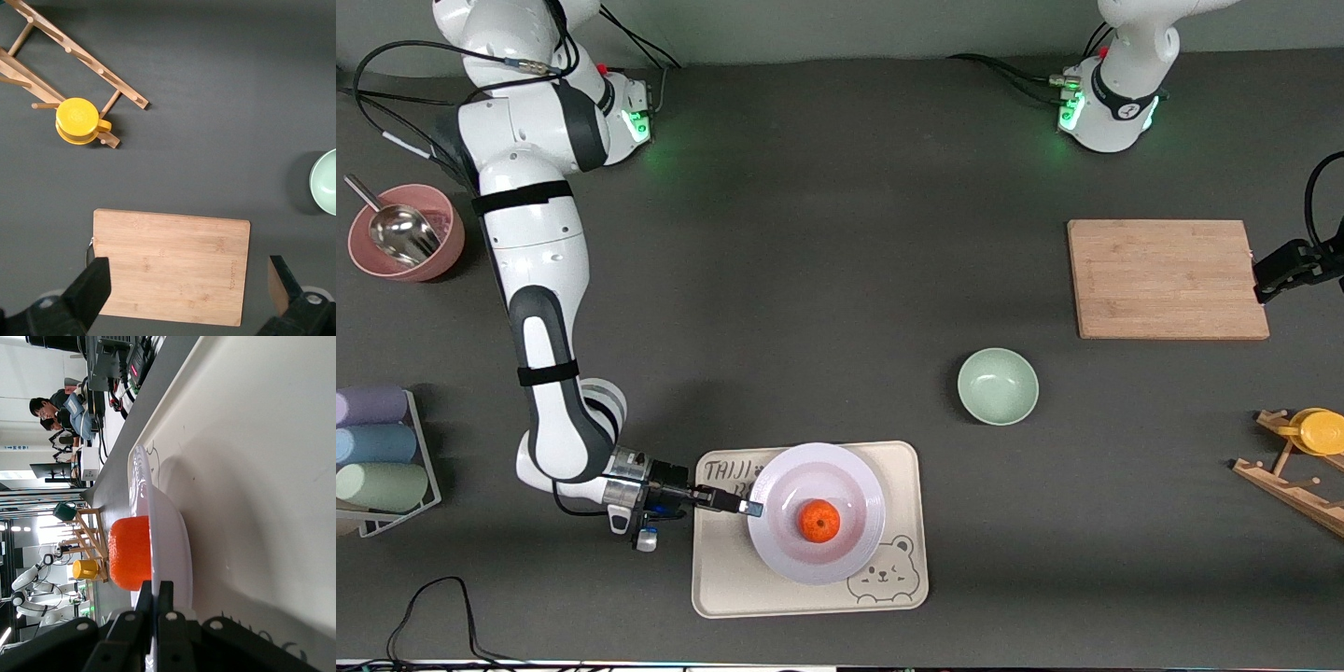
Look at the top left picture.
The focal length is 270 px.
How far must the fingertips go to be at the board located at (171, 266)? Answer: Approximately 45 cm.
